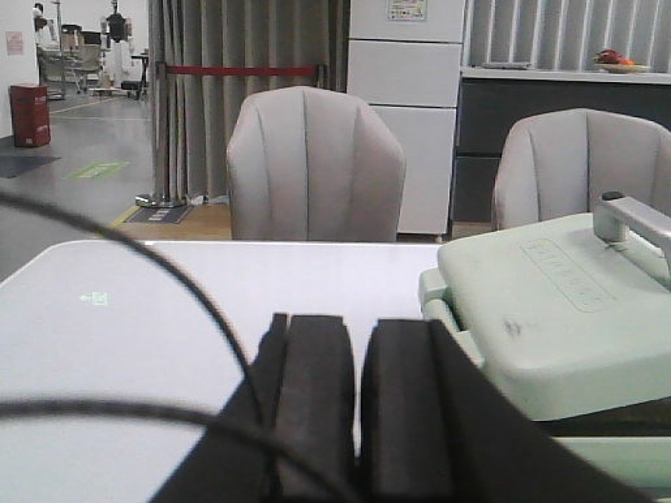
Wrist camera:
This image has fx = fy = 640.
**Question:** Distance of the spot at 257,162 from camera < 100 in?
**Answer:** Yep

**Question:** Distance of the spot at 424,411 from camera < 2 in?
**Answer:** Nope

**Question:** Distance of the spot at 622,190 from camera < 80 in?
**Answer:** Yep

